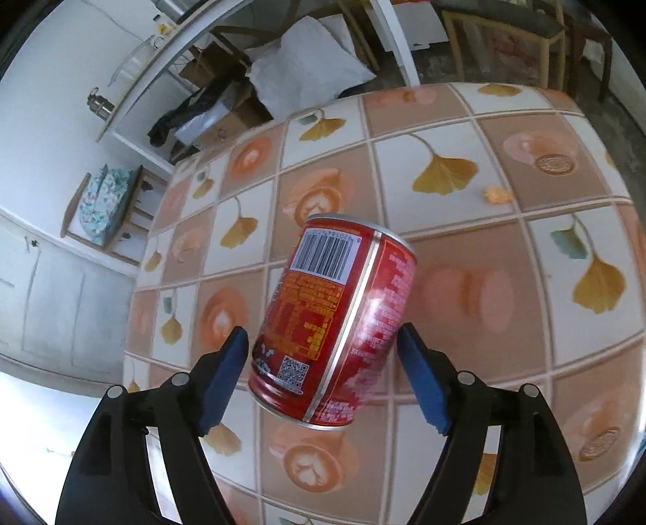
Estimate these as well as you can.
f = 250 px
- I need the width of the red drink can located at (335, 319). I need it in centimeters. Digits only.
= 5.5
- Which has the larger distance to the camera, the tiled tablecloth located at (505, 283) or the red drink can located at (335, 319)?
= tiled tablecloth
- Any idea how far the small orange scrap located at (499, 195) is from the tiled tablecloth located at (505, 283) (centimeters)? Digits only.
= 5.9
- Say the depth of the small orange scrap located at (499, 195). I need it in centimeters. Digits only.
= 12.6
